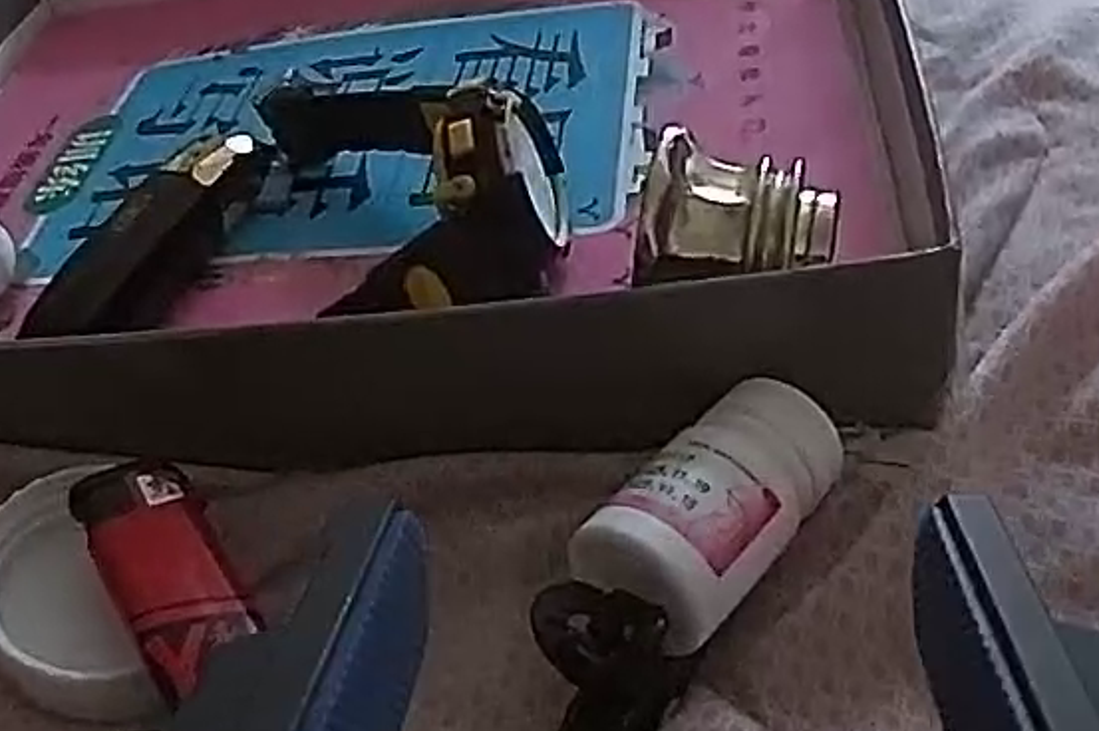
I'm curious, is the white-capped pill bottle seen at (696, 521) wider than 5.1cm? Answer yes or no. no
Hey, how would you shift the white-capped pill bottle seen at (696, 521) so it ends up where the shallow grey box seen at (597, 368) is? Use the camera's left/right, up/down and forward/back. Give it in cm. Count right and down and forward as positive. -1.7, -2.0, +3.1
